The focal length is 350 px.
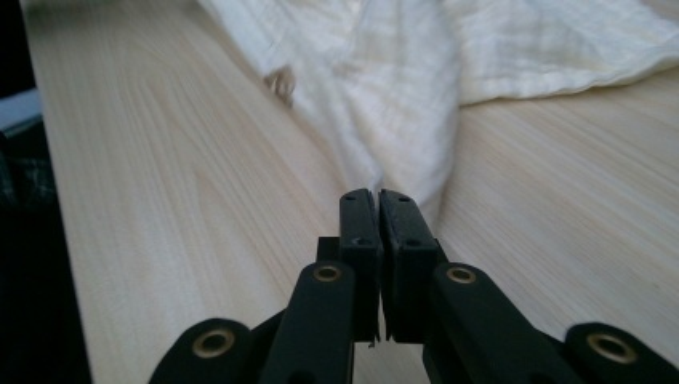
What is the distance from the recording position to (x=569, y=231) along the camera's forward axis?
13.2cm

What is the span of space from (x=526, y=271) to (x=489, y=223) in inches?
0.87

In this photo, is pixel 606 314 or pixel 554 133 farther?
pixel 554 133

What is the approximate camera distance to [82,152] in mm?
200

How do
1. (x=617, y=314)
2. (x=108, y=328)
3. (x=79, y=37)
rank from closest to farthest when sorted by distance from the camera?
(x=617, y=314) → (x=108, y=328) → (x=79, y=37)

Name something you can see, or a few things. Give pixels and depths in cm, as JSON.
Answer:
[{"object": "cloth", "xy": [401, 120], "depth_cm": 16.8}]

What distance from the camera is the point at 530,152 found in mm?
155

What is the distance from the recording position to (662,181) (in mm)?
138

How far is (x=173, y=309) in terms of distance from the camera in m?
0.138

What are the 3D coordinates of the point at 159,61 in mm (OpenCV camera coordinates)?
(-125, -91, 241)

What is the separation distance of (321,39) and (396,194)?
155mm

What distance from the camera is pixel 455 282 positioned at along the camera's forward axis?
66 mm

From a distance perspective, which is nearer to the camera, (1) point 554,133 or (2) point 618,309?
(2) point 618,309

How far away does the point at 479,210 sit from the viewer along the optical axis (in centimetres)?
14.2

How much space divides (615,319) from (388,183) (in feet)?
0.297

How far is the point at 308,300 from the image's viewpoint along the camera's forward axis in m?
0.062

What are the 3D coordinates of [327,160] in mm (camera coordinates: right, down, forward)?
(-6, -15, 168)

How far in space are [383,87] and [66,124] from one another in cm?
19.9
